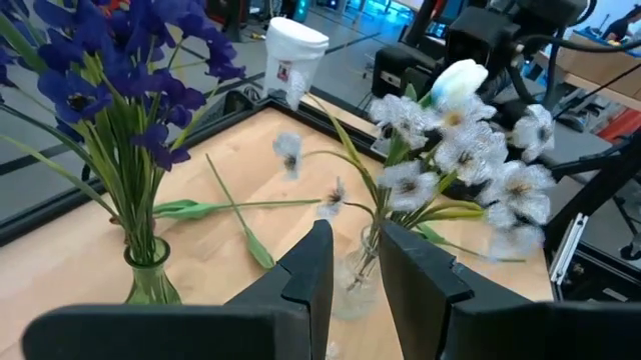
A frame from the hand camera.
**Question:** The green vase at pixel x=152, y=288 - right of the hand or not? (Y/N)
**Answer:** N.

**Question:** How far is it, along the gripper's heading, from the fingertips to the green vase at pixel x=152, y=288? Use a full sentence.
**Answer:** The remaining forward travel before the fingers are even with the green vase at pixel x=152, y=288 is 159 mm.

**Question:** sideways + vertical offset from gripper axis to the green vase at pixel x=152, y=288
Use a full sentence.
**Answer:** To center the green vase at pixel x=152, y=288 on the tool axis, the gripper moves 174 mm left and 145 mm down.

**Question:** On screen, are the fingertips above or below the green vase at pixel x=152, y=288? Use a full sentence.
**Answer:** In the photo, the fingertips are above the green vase at pixel x=152, y=288.

